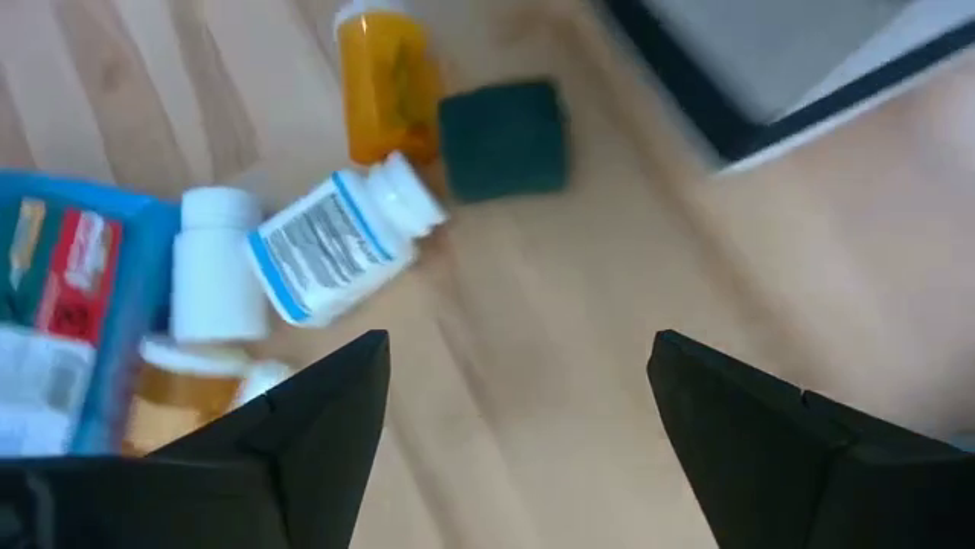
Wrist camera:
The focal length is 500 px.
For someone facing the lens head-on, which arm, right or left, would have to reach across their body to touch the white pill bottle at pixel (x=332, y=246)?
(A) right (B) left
(B) left
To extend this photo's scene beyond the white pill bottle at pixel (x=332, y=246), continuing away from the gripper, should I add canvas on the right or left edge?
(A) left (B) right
(A) left
